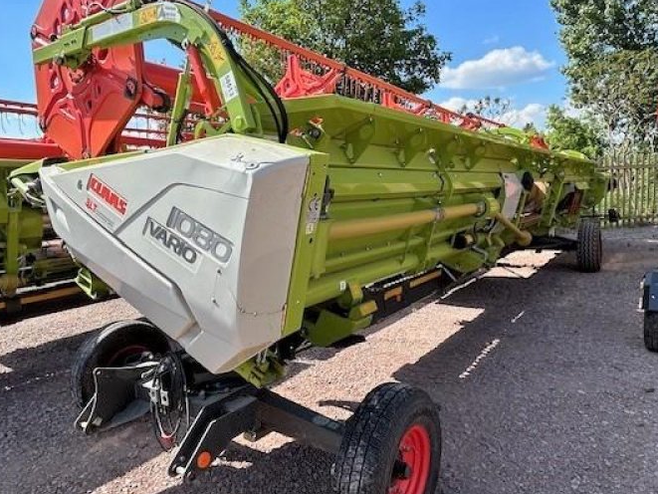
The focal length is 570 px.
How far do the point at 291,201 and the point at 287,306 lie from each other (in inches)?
16.2

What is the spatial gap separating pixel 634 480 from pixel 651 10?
2161cm

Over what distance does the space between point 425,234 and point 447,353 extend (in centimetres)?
146

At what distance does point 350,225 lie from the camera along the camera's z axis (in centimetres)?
265

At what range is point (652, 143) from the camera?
19824mm

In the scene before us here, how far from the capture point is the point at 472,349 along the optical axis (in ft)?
15.9

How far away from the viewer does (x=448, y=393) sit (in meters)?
3.90

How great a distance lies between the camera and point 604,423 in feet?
11.2

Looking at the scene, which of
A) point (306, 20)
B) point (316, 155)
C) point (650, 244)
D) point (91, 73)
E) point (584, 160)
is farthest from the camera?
point (306, 20)

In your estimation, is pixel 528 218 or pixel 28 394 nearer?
pixel 28 394

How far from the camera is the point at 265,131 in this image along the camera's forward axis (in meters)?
2.40

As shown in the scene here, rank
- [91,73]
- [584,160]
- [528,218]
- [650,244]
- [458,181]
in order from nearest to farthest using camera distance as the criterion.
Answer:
[91,73] → [458,181] → [528,218] → [584,160] → [650,244]

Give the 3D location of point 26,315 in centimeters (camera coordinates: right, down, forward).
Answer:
(-218, 49, 412)

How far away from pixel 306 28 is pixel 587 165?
40.5ft

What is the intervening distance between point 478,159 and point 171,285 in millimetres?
3026

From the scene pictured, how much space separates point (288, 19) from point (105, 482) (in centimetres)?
1792

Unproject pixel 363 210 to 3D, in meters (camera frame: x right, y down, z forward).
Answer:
(0.18, -0.19, 2.93)

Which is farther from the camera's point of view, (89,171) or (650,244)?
(650,244)

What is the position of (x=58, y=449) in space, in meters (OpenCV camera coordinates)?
(-1.49, 1.12, 3.17)

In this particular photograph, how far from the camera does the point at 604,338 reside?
504 cm

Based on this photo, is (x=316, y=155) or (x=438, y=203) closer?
(x=316, y=155)

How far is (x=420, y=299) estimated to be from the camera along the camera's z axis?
161 inches

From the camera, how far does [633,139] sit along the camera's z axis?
2035 centimetres
